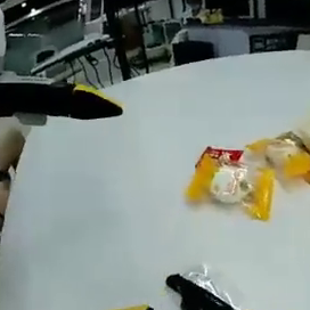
Operator: How much more depth does the spot at pixel (x=56, y=242) have than the small dark-wrapped candy located at (x=203, y=305)? (in centimeters)
Robot: 8 cm
Operator: Ranking the spot at pixel (x=26, y=275) and the spot at pixel (x=154, y=89) by distance from the camera, which comes out farther?
Robot: the spot at pixel (x=154, y=89)
Operator: Say whether the spot at pixel (x=296, y=66) is located less than 130 cm from the camera that shot this.
Robot: yes
Operator: Can you estimate how far the spot at pixel (x=116, y=250) is from the small dark-wrapped candy located at (x=203, y=305)? (in centimeters)
Robot: 9 cm
